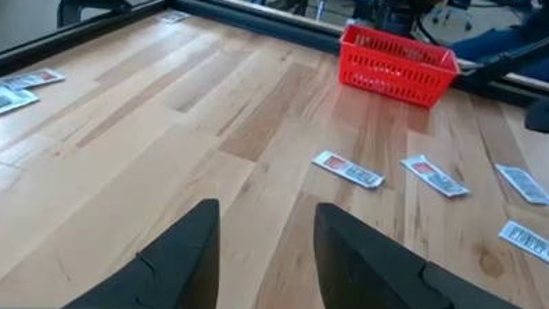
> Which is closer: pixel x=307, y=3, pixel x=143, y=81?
Pixel x=143, y=81
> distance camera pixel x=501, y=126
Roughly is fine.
61 centimetres
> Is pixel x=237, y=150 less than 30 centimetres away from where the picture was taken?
No
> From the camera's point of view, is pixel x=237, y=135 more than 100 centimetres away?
No
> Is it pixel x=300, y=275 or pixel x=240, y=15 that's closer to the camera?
Pixel x=300, y=275
